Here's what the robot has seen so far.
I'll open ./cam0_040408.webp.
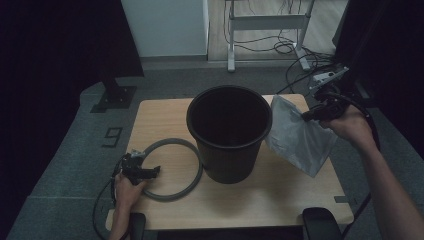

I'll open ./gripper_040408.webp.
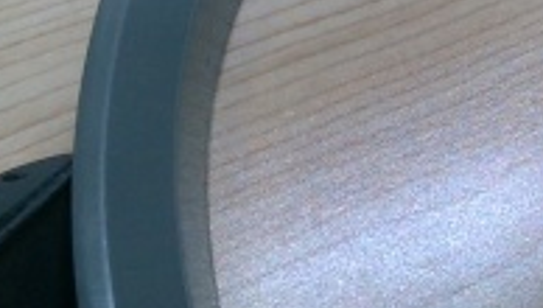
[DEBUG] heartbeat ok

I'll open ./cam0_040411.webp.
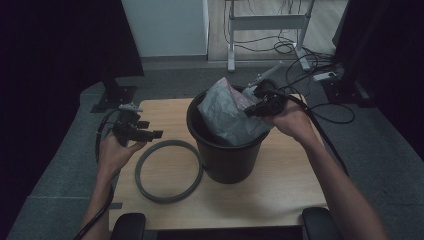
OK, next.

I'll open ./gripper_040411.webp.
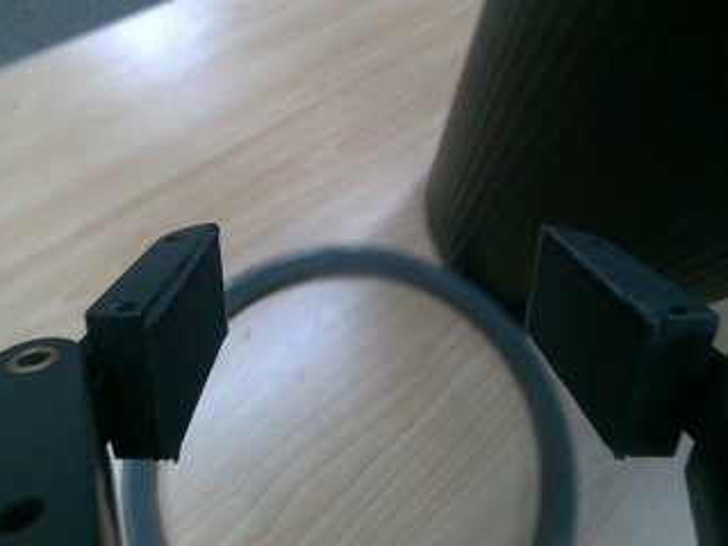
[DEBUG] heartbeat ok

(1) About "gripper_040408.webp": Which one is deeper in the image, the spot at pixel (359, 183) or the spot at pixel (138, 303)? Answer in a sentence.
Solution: Depth comparison of the spot at pixel (138, 303) and the spot at pixel (359, 183): the farther is the spot at pixel (359, 183).
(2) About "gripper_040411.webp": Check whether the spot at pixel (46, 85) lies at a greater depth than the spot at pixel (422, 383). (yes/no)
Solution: yes
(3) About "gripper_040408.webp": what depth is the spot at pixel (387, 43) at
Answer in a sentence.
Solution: As far as I can tell, the spot at pixel (387, 43) is 113 millimeters from the camera.
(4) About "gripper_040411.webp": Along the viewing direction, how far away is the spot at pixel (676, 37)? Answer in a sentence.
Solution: The z-distance from the camera to the spot at pixel (676, 37) is 154 millimeters.
